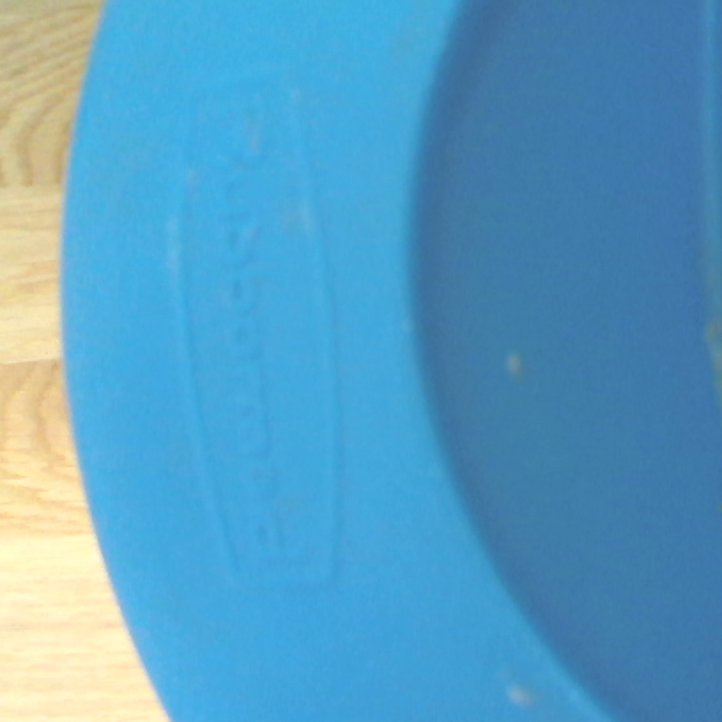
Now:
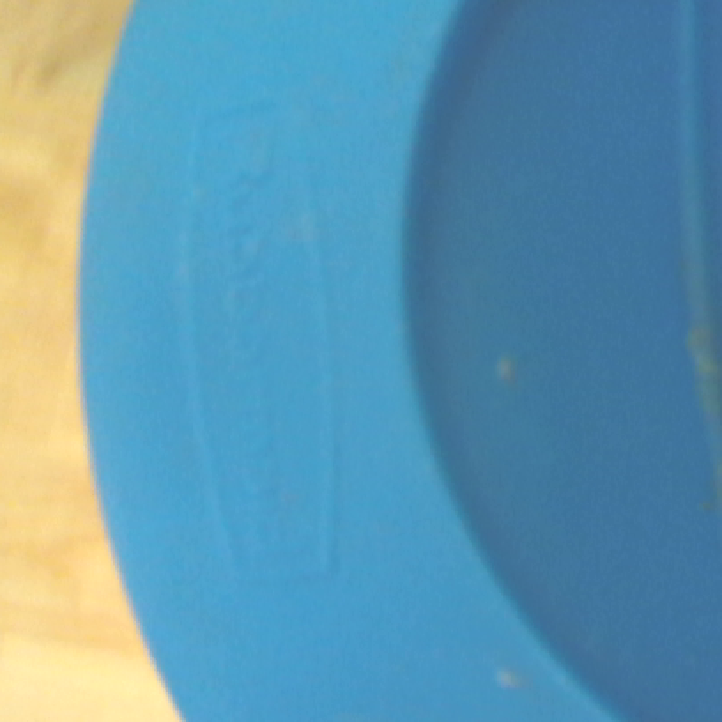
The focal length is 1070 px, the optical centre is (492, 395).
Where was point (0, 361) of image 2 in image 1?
out of view
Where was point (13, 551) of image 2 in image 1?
out of view
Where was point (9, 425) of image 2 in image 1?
out of view
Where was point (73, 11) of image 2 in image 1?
out of view
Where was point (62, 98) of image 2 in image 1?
out of view
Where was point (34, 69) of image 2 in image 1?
out of view
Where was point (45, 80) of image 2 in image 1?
out of view
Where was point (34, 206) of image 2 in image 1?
out of view
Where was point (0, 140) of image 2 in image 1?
out of view
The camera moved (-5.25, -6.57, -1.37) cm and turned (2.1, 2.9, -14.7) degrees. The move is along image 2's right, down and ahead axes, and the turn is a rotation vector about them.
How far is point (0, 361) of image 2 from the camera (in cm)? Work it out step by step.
Match in image 1: out of view, so can't triangulate
Depth by eye ≈ 31.7 cm
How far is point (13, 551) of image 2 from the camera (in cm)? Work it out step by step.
Match in image 1: out of view, so can't triangulate
Depth by eye ≈ 31.5 cm
